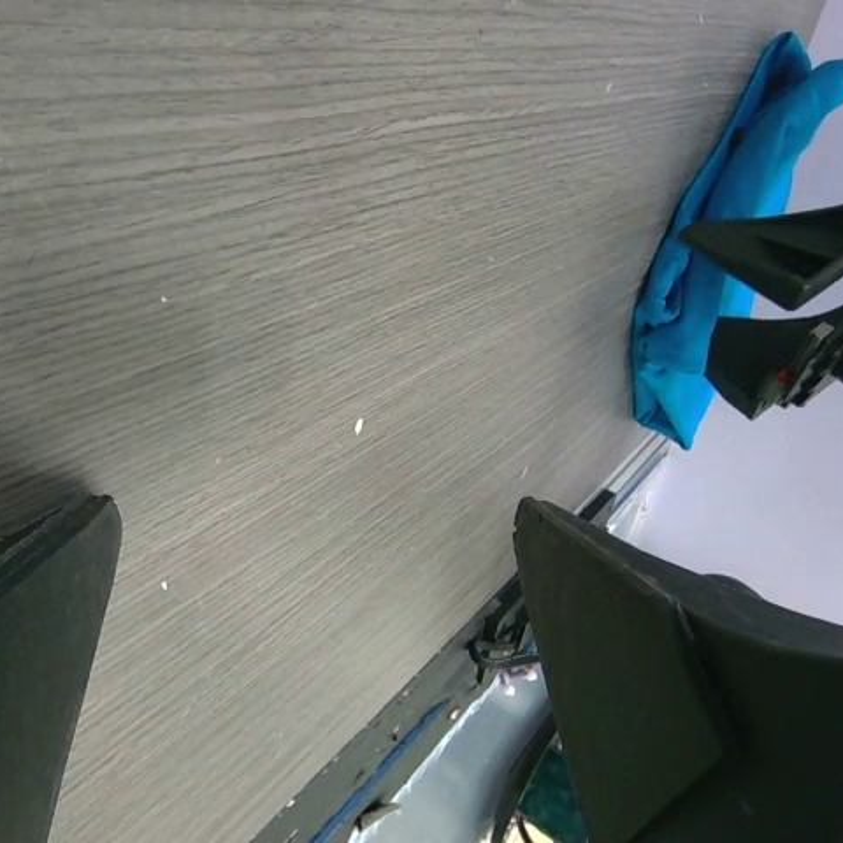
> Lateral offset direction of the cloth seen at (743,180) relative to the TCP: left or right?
right
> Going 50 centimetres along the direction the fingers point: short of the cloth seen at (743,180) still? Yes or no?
no
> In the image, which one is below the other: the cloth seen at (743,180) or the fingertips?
the fingertips
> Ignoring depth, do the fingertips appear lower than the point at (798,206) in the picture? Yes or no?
yes
